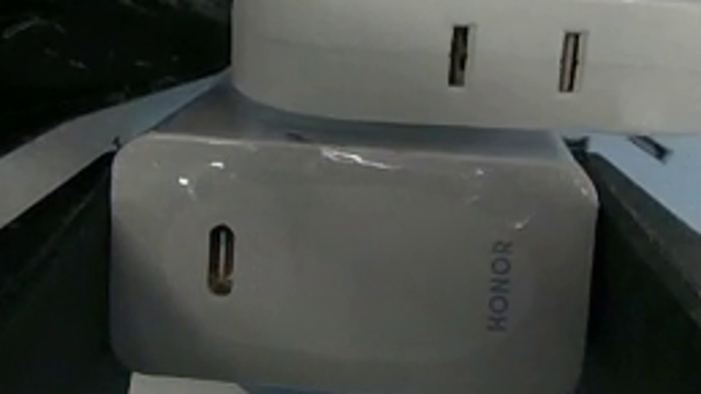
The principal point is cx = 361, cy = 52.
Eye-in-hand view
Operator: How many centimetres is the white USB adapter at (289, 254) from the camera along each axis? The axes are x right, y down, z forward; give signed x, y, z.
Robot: (-0.8, 2.3, 12.1)
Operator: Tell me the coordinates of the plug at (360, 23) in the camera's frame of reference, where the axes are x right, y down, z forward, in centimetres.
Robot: (0.0, -0.3, 11.7)
